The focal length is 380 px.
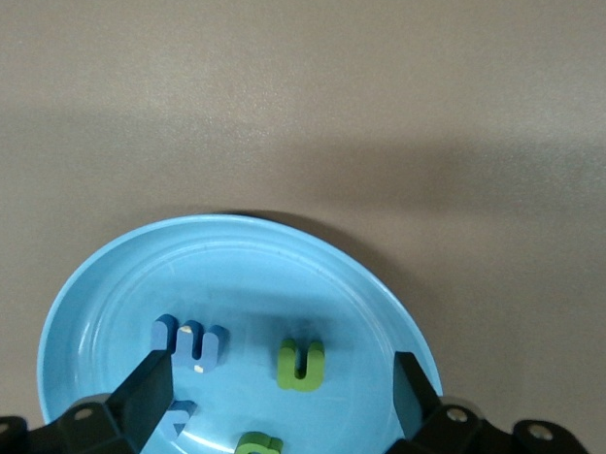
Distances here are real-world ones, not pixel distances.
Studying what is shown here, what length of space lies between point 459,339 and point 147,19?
0.697ft

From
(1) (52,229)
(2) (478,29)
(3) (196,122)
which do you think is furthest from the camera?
(1) (52,229)

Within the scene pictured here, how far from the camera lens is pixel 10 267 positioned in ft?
0.682

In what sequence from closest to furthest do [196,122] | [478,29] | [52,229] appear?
1. [478,29]
2. [196,122]
3. [52,229]

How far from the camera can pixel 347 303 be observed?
0.182 meters

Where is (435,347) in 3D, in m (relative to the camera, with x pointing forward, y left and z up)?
(0.188, -0.067, -0.061)

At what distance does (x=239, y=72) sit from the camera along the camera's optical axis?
0.563 feet

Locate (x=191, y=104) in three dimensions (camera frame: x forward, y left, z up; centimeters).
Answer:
(17.7, 5.2, 5.8)

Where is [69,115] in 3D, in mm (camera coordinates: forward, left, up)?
(185, 115, 55)

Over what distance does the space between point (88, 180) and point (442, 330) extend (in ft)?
0.635

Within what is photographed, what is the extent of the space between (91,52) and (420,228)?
0.577ft

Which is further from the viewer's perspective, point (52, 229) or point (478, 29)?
point (52, 229)

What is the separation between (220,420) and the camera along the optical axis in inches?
8.18

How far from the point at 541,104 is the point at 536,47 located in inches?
0.92

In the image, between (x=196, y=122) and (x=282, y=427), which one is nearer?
(x=196, y=122)

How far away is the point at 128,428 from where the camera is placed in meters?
0.114

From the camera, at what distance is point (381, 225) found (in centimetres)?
17.9

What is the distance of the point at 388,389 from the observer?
189mm

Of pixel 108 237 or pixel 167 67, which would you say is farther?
pixel 108 237

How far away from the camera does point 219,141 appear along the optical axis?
179mm

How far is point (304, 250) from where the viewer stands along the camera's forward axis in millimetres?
172

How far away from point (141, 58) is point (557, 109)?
0.187 m

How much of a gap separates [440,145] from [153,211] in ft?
0.465
